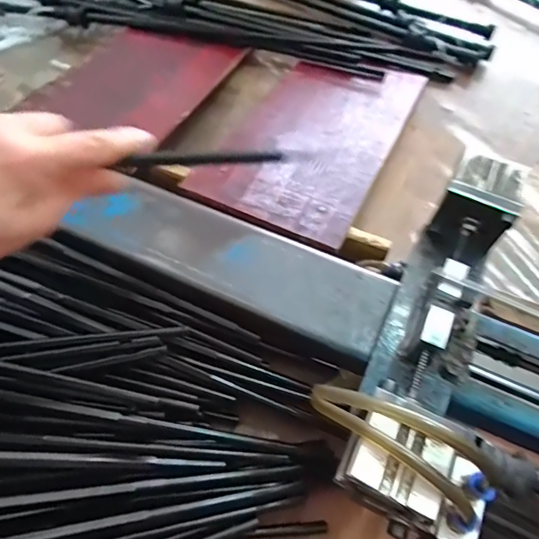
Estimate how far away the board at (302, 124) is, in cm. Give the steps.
Edge pixels: (396, 72), (306, 239)
Real span ≈ 22.1 cm
Span in the image = √((396 − 306)² + (239 − 72)²) = 190 px
Focal length ≈ 450 px
Depth = focal length × real span ÷ span in the image = 450 × 22.1 ÷ 190 = 52.3 cm
